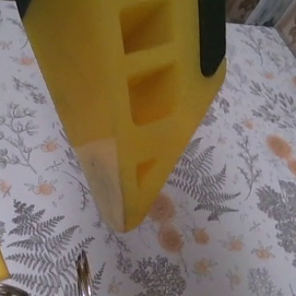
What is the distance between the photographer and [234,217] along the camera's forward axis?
0.524 meters

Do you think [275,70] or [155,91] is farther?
[275,70]

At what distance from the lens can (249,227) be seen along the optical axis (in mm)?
523

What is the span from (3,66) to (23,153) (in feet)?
0.446

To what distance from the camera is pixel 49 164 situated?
46.4 centimetres

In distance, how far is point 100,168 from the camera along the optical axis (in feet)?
0.295

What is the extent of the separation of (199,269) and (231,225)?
7.9 centimetres

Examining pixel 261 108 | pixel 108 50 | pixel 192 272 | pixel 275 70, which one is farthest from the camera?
pixel 275 70

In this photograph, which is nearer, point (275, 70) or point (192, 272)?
point (192, 272)

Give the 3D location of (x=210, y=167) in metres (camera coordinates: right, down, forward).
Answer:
(0.077, 0.026, 0.559)

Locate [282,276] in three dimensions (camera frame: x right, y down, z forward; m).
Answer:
(0.149, 0.146, 0.497)

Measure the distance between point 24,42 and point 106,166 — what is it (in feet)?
1.739

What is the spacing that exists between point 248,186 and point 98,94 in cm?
50.8

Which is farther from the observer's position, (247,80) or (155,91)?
(247,80)

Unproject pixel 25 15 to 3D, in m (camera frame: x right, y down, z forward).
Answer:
(-0.032, -0.034, 0.109)

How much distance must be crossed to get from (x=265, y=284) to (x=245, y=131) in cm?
22.8

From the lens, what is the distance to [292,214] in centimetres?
56.5

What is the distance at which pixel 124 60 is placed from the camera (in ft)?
0.248

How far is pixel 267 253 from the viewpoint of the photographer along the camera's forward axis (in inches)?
20.03

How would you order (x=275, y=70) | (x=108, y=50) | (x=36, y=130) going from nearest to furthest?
(x=108, y=50) < (x=36, y=130) < (x=275, y=70)

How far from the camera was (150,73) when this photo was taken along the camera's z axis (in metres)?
0.081

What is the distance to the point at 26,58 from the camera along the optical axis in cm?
55.3

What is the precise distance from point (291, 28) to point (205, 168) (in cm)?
46.1
